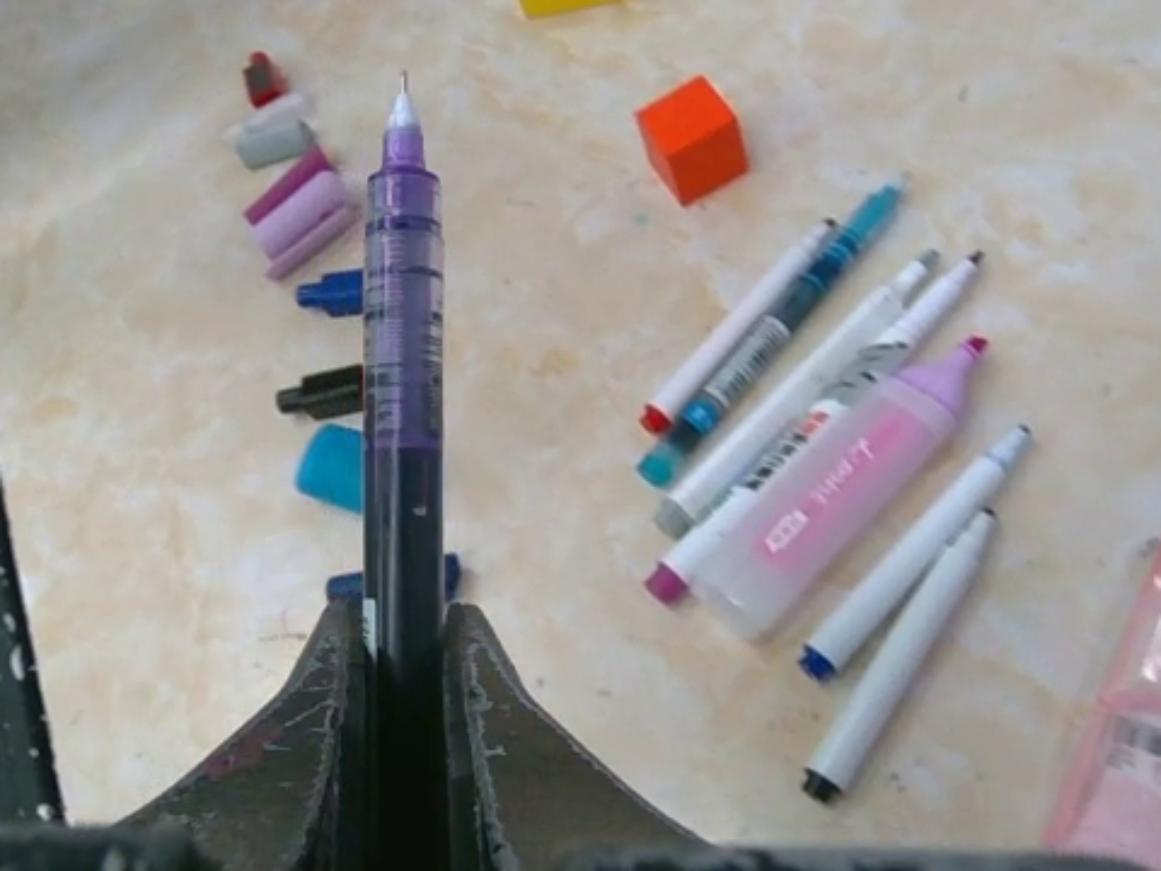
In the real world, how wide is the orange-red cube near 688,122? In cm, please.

3 centimeters

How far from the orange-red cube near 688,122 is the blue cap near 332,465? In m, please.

0.16 meters

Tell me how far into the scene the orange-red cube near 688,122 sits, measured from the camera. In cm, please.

33 centimeters

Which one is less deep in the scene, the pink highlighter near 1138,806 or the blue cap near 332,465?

The pink highlighter

